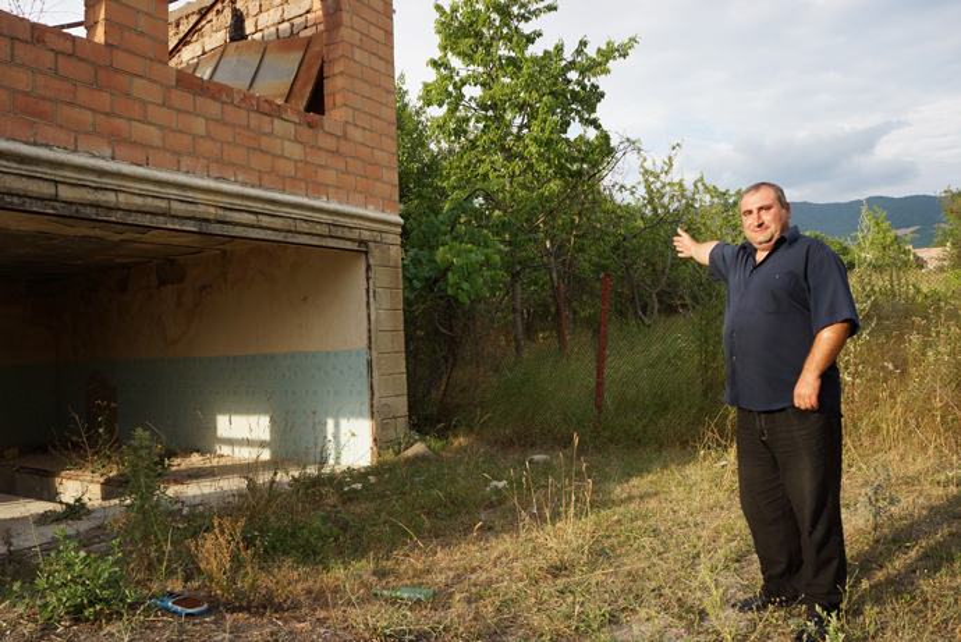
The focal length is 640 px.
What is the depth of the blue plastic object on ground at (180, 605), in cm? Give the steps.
Edge pixels: (153, 599), (207, 610)
Physical size ≈ 27.2 cm
Size in the image = √((207 - 153)² + (610 - 599)²) = 55 px
Distance from the camera = focal length × physical size / size in the image = 640 × 27.2 / 55 = 316.5 cm
